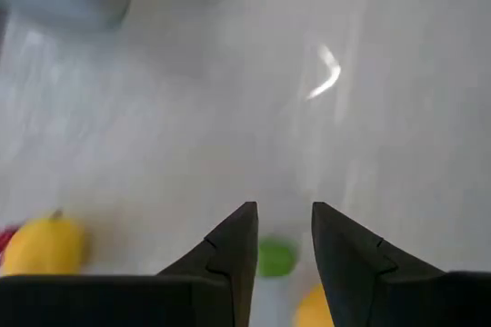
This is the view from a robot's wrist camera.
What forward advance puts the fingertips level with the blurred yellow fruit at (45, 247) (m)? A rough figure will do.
0.08 metres in the pointing direction.
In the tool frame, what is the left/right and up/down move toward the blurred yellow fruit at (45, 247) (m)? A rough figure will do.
Move the gripper 0.16 metres left and 0.07 metres down.
